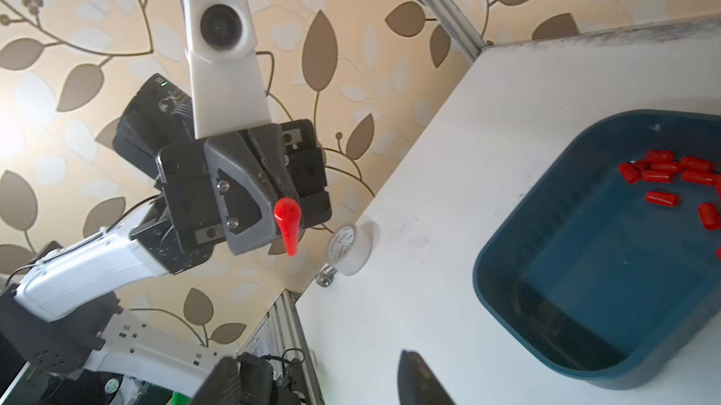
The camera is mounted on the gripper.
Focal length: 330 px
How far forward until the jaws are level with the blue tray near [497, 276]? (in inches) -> 9.6 inches.
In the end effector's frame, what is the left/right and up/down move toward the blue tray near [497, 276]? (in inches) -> 8.4 inches to the right and 6.8 inches down.
